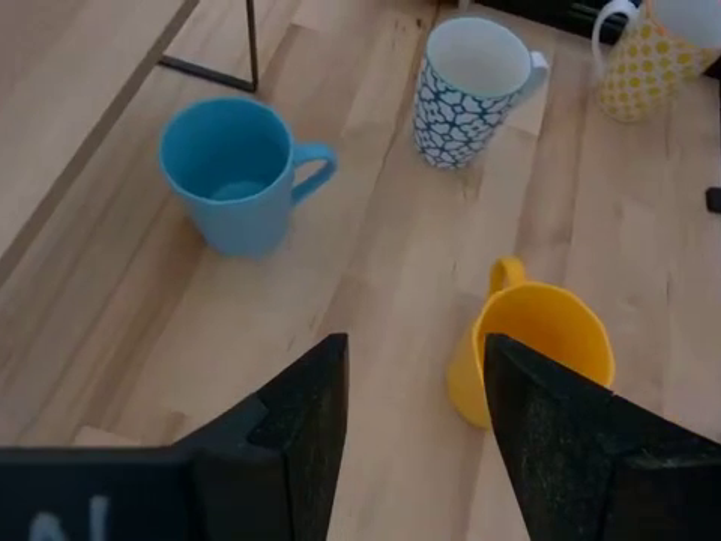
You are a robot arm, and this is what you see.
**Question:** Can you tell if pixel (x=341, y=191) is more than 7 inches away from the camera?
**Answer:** Yes.

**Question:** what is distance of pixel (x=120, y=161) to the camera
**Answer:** 16.4 inches.

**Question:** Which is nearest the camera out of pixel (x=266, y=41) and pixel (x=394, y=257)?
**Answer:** Pixel (x=394, y=257).

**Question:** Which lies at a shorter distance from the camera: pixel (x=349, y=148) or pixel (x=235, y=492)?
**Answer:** Pixel (x=235, y=492).

